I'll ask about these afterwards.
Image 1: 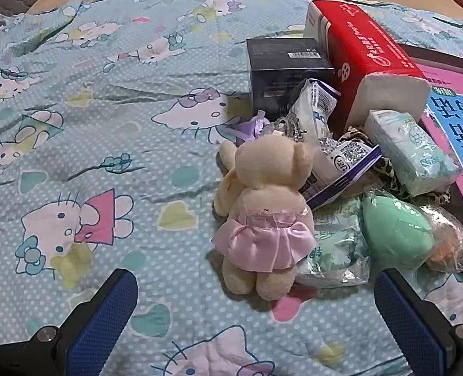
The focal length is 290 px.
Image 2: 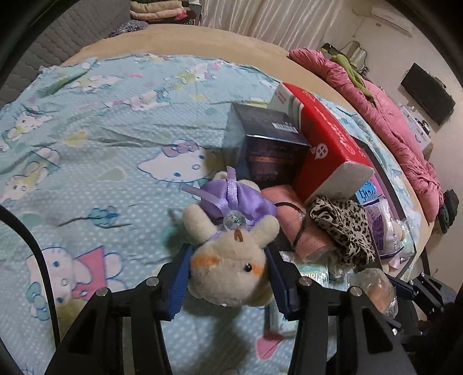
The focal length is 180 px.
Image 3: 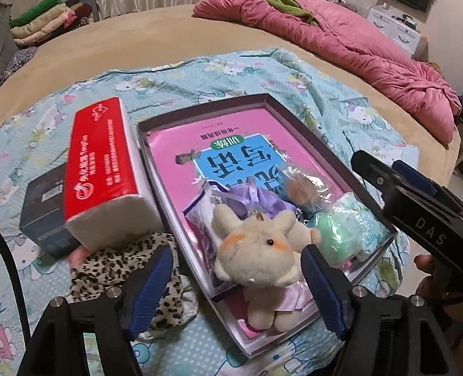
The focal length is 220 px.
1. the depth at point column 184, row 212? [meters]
0.227 m.
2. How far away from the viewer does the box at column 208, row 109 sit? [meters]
0.315 m.
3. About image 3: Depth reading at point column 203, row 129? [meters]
0.306 m.
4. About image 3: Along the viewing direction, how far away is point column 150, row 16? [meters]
0.901 m.
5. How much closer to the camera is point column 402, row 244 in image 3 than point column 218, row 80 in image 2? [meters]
0.101 m.
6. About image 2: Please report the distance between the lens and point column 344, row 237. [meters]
0.130 m.
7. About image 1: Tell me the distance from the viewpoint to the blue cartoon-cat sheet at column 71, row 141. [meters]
0.264 m.
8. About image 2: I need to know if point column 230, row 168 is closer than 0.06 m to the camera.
No.
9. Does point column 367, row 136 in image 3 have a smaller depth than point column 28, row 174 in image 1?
No.
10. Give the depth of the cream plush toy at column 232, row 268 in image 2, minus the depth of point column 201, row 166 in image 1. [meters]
-0.151 m.
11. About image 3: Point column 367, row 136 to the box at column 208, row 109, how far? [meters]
0.303 m.
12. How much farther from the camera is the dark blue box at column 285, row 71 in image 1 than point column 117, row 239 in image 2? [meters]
0.110 m.
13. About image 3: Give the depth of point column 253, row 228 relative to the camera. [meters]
0.142 m.
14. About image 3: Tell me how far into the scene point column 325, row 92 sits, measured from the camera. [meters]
0.416 m.
